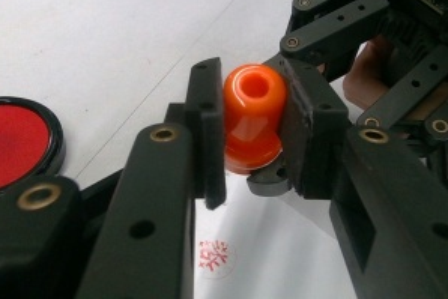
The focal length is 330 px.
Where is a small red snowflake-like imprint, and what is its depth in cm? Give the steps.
Location: (215, 257)
Endpoints: (216, 241), (216, 277)
Span in pixels = 277 - 241 = 36 px
Physical span ≈ 1.7 cm
Depth = focal length × physical span / span in pixels = 330 × 1.7 / 36 = 15.6 cm
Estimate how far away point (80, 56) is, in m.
0.239
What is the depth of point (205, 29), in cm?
28.8
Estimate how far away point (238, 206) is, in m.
0.188
